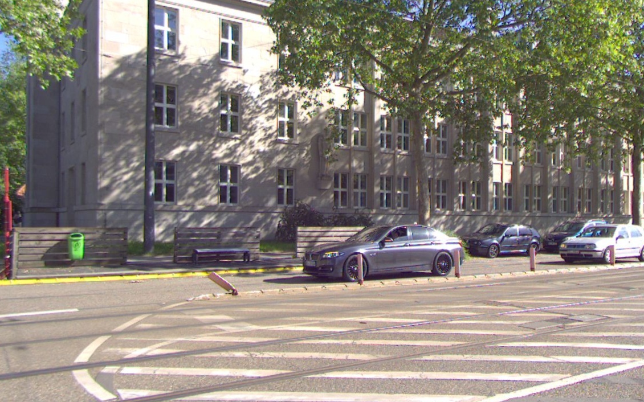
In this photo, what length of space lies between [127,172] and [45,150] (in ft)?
41.0

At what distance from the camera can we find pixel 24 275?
14.7 meters

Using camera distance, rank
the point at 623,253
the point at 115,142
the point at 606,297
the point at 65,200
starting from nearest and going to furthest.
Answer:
the point at 606,297 < the point at 623,253 < the point at 115,142 < the point at 65,200

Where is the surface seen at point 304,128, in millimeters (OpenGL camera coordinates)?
(-956, 3826, -31031)

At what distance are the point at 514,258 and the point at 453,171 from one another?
53.8 feet

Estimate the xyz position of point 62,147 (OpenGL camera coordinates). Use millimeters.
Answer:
(-15103, 2984, -33576)

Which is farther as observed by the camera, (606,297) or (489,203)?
(489,203)

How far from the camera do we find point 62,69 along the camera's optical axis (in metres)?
16.0

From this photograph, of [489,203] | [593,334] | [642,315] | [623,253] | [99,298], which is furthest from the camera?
[489,203]

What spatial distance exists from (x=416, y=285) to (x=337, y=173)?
20.5 m

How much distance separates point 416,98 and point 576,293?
542 inches

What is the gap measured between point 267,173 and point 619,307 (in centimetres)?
2222

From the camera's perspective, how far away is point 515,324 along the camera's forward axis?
8013mm

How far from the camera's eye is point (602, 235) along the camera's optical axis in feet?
65.5

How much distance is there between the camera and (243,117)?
29.2 meters

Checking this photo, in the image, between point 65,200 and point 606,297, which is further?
point 65,200

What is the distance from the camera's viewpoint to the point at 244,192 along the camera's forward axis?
2914 centimetres

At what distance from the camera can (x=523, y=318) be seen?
8.40 m

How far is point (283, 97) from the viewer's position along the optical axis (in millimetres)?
30325

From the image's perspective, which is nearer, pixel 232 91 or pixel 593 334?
pixel 593 334

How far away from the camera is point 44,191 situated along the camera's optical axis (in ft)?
116

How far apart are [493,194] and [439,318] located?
1320 inches

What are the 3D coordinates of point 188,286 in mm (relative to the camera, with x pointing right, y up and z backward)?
(-3154, -1953, -13480)
